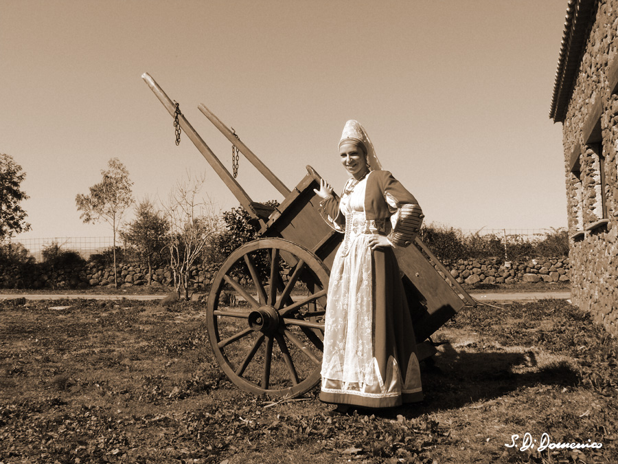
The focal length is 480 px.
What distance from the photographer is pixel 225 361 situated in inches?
179

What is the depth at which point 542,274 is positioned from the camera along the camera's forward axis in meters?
18.6

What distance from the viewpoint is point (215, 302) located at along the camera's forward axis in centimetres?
462

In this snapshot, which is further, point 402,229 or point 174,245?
point 174,245

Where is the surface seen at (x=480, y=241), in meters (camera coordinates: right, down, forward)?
(7.22, 0.40, 20.09)

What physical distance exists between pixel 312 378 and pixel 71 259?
24.1 meters

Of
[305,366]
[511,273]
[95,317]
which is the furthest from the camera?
[511,273]

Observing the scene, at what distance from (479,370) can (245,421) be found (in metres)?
2.72

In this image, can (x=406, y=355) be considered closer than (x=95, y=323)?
Yes

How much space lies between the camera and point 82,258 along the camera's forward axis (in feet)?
81.3

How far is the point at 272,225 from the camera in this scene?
4.35 meters

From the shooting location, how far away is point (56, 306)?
13680 mm

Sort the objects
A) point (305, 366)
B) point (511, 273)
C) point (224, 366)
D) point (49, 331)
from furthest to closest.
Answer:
point (511, 273) > point (49, 331) > point (305, 366) > point (224, 366)

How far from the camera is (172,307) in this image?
13.0m

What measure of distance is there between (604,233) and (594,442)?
5123 mm

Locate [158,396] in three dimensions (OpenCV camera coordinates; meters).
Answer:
(-1.48, 1.63, 4.71)

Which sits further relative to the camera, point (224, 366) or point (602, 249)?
point (602, 249)

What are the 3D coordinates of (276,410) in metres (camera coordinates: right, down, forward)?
(-0.26, 1.44, 3.84)

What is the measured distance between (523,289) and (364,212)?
15.4 metres

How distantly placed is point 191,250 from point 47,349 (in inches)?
405

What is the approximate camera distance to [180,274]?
15375 mm

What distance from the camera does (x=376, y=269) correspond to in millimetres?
3572

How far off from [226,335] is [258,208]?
435cm
